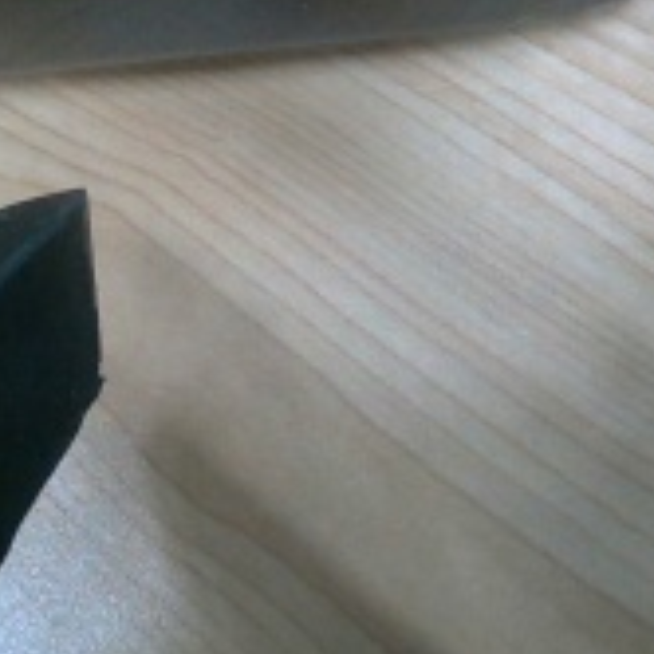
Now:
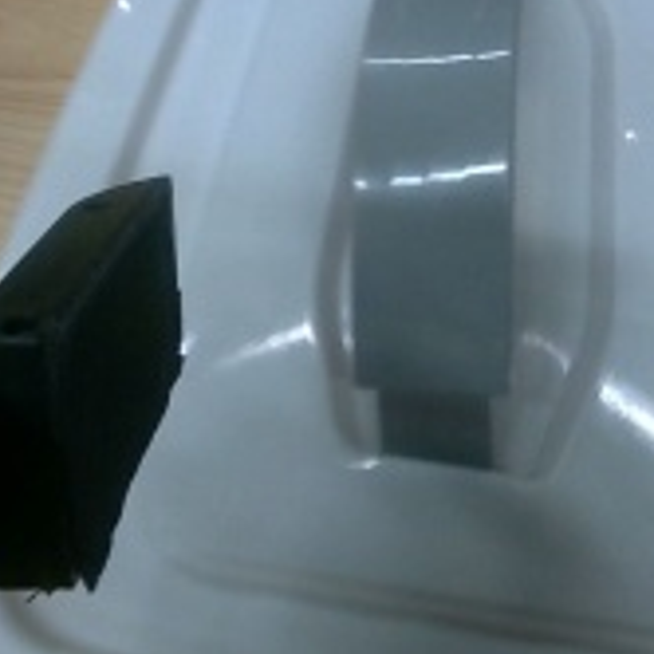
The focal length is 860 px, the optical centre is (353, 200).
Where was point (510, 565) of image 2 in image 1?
out of view
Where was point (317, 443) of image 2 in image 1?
out of view
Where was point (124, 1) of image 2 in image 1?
out of view
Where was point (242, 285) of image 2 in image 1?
out of view
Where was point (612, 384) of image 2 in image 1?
out of view
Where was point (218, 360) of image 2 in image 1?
out of view
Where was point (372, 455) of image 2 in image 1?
out of view
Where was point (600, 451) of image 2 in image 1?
out of view
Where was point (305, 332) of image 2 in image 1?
out of view
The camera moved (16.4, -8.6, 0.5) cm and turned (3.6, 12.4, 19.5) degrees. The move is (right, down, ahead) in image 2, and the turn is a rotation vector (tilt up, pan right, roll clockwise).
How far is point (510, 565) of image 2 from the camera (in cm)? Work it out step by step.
Same point in image 1: out of view, so can't triangulate
Depth by eye ~ 13.6 cm
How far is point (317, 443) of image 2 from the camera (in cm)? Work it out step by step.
Same point in image 1: out of view, so can't triangulate
Depth by eye ~ 14.8 cm
